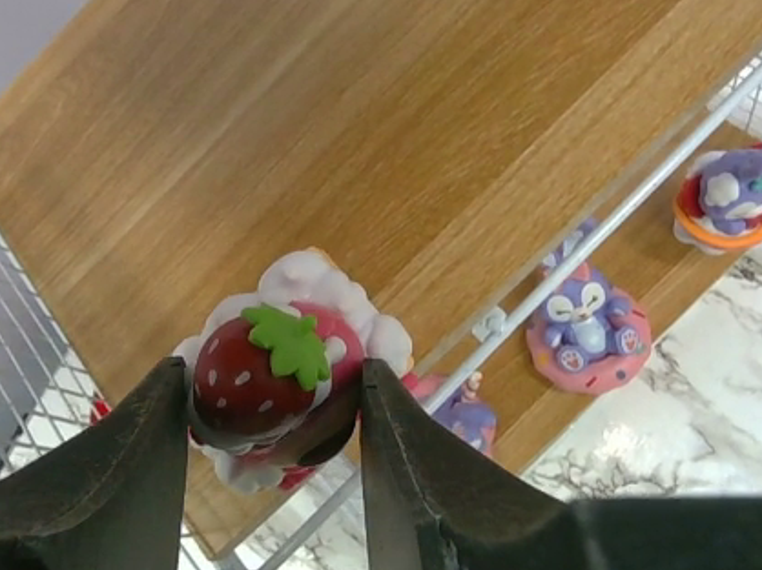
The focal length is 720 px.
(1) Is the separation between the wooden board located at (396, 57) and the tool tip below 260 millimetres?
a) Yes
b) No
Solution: a
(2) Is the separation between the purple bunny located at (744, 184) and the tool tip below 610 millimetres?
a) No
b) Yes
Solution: b
